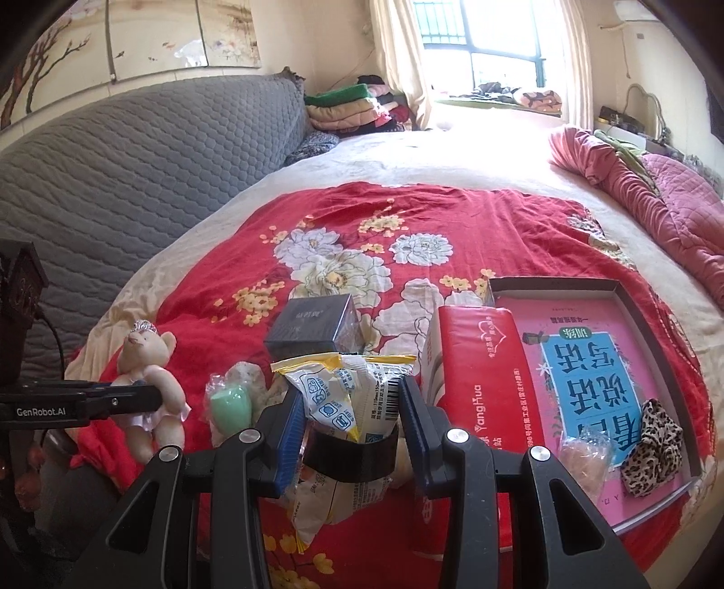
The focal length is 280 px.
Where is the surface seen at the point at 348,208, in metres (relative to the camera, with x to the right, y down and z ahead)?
(-0.017, -0.218, 0.574)

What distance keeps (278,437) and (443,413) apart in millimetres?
57

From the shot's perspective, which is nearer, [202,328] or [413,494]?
[413,494]

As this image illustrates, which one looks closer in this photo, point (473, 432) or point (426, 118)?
point (473, 432)

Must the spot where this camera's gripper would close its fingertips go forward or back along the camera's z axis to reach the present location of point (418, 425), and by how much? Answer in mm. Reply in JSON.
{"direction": "back", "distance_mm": 43}

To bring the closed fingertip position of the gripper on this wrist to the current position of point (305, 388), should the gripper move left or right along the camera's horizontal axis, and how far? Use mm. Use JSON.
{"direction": "left", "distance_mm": 22}

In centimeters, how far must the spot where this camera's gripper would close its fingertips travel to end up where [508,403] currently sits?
9.5

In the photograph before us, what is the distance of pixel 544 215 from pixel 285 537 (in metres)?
0.665

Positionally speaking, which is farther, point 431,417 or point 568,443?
point 568,443

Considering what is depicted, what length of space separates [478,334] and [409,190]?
1.688ft

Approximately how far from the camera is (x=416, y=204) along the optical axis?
1.848 ft

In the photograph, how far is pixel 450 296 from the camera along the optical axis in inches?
13.21

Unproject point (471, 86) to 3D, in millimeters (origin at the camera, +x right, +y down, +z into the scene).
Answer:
(1344, -2619, 2286)

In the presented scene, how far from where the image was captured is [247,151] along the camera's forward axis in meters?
1.001

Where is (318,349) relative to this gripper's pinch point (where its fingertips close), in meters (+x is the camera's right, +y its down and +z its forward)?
(-0.035, -0.002, 0.115)

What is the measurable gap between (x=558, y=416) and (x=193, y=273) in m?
0.601

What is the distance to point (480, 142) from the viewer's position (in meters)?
1.117

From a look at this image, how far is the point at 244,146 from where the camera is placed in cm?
97.9

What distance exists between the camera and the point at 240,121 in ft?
3.098

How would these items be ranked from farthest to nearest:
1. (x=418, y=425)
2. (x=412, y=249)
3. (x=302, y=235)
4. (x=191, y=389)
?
(x=302, y=235)
(x=412, y=249)
(x=191, y=389)
(x=418, y=425)

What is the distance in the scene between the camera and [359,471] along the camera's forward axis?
10.1 cm

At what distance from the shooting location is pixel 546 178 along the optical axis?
2.209 feet

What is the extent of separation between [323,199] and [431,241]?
31.5cm

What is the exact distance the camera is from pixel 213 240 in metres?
0.616

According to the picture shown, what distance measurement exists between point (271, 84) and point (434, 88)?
6.947 ft

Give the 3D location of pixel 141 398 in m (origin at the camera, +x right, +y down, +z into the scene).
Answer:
(-0.143, 0.058, 0.138)

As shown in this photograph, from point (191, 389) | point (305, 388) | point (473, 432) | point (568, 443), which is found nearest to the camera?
point (305, 388)
